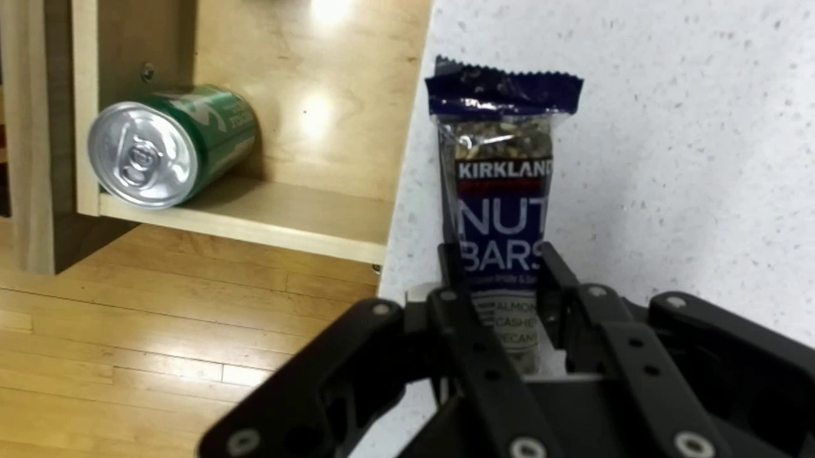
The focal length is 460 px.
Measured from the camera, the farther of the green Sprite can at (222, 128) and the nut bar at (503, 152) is the green Sprite can.
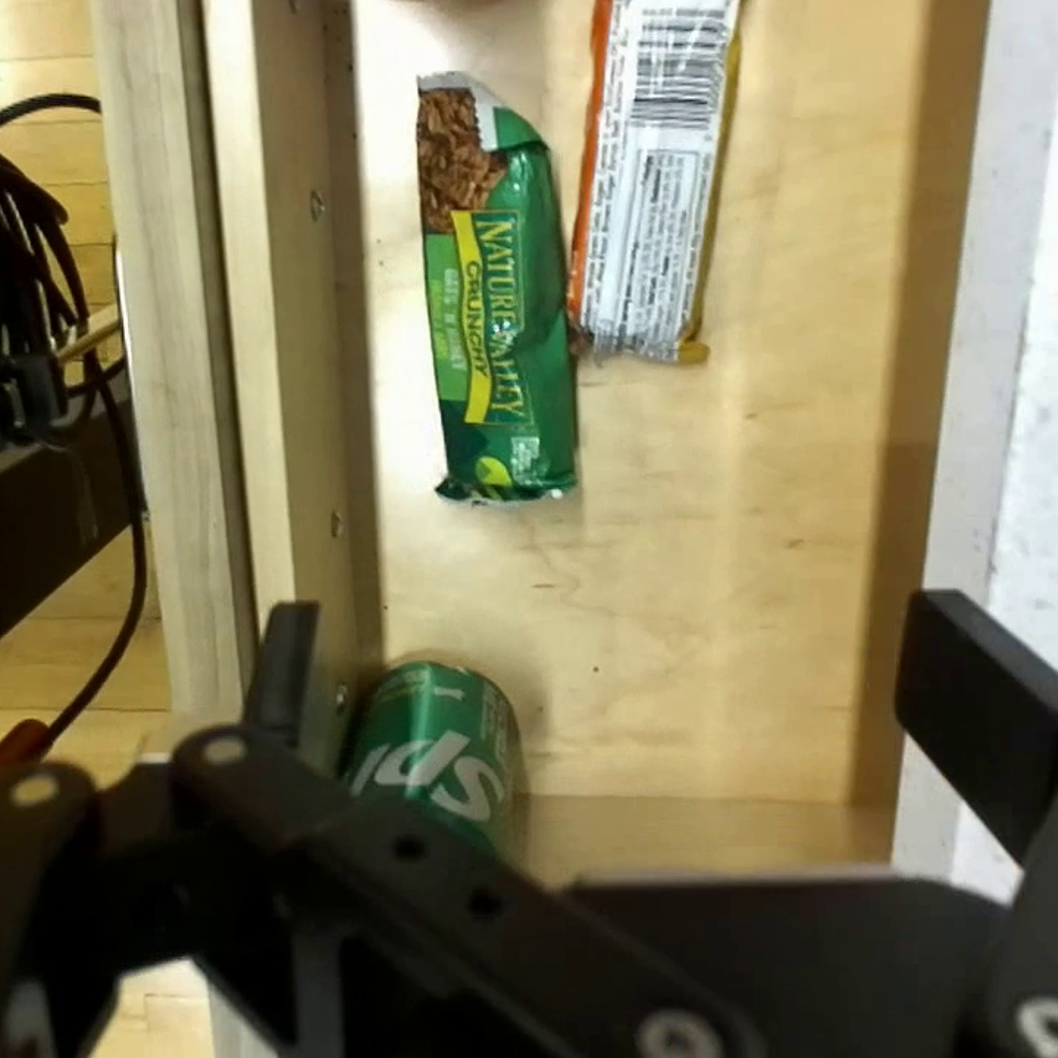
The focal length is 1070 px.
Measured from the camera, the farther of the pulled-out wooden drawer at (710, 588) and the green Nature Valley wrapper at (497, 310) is the pulled-out wooden drawer.
